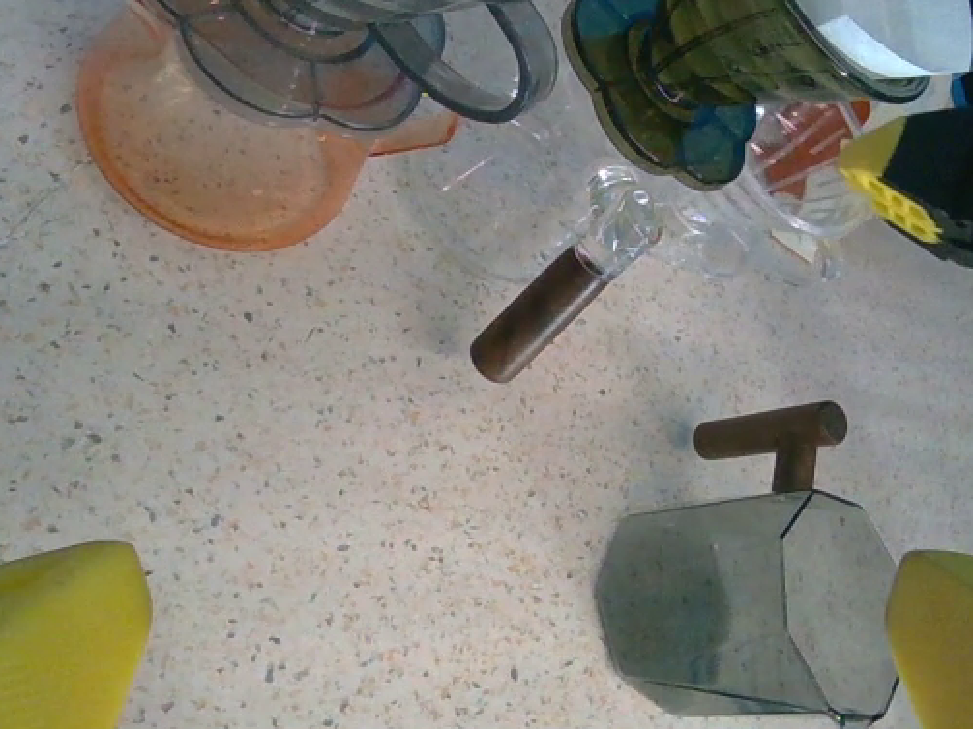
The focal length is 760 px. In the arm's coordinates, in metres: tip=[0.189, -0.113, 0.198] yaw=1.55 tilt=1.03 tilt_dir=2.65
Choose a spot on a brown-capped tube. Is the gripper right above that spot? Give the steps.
Brown-capped tube: at (554, 304)
Spot straight below the gripper: (152, 607)
Offset right in the picture ≈ 0.106 m
Offset up in the picture ≈ 0.105 m
Picture right, in the arm's axes = (cos(yaw), sin(yaw)) = (cos(1.55), sin(1.55)) = (0.021, 1.000)
Picture up, in the arm's axes = (-sin(yaw), cos(yaw)) = (-1.000, 0.021)
Move = offset right × picture right + offset up × picture up = 0.106 × (0.021, 1.000) + 0.105 × (-1.000, 0.021) = (-0.103, 0.108) m
Target = tip + move = (0.189, -0.113) + (-0.103, 0.108) = (0.086, -0.005) m
Length of the move = √((-0.103)² + 0.108²) = 0.149 m
Lined up (within 0.02 m)? 0.149 ≥ 0.02, so no
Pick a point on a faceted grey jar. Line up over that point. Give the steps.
Faceted grey jar: at (747, 592)
Spot straight below the gripper: (152, 607)
Offset right in the picture ≈ 0.188 m
Offset up in the picture ≈ 0.007 m
Picture right, in the arm's axes = (cos(yaw), sin(yaw)) = (cos(1.55), sin(1.55)) = (0.021, 1.000)
Picture up, in the arm's axes = (-sin(yaw), cos(yaw)) = (-1.000, 0.021)
Move = offset right × picture right + offset up × picture up = 0.188 × (0.021, 1.000) + 0.007 × (-1.000, 0.021) = (-0.003, 0.188) m
Target = tip + move = (0.189, -0.113) + (-0.003, 0.188) = (0.186, 0.075) m
Length of the move = √((-0.003)² + 0.188²) = 0.188 m
Lined up already (within 0.02 m)? 0.188 ≥ 0.02, so no
